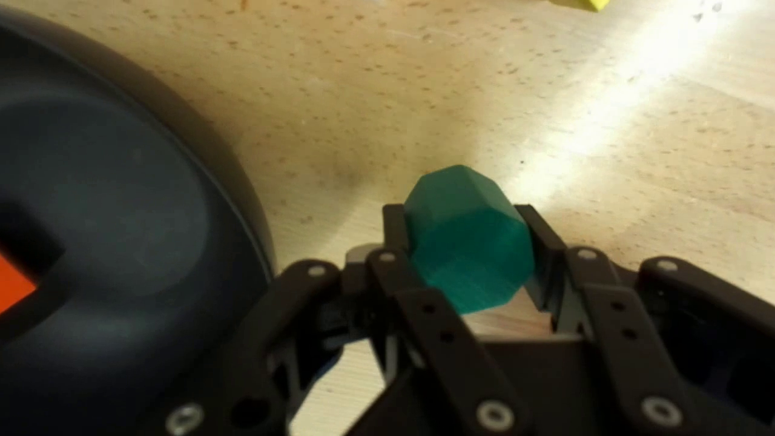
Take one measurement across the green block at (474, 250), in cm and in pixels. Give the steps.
True span ≈ 5.4 cm
Opposite edges: (418, 180), (512, 297)
Span in the image = √((512 - 418)² + (297 - 180)²) = 150 px
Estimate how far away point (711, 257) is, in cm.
21.8
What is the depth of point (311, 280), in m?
0.114
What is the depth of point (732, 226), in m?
0.210
